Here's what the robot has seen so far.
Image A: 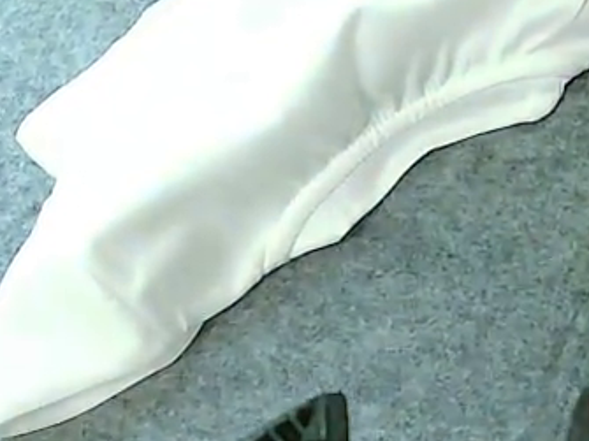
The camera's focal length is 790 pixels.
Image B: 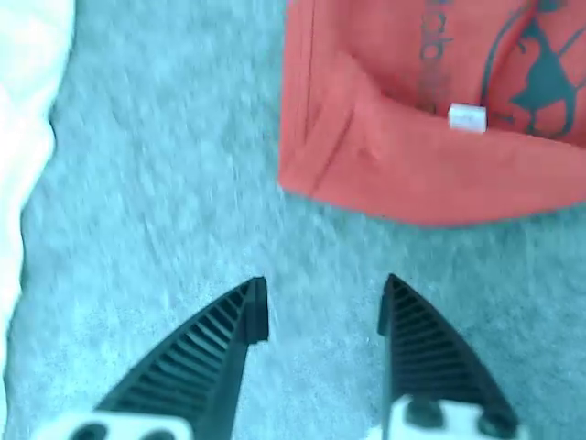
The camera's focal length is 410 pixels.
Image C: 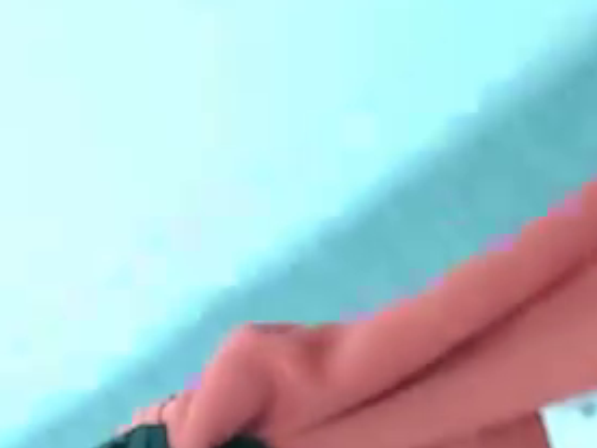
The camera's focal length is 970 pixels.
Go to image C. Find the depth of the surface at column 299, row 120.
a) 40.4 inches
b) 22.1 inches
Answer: b) 22.1 inches
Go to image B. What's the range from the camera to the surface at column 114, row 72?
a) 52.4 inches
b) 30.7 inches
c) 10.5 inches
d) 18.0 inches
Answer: c) 10.5 inches
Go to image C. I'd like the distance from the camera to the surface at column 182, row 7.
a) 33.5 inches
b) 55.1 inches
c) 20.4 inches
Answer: c) 20.4 inches
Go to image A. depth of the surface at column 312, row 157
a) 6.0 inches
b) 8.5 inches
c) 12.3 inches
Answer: c) 12.3 inches
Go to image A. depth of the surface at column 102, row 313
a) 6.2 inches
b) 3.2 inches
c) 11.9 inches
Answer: c) 11.9 inches
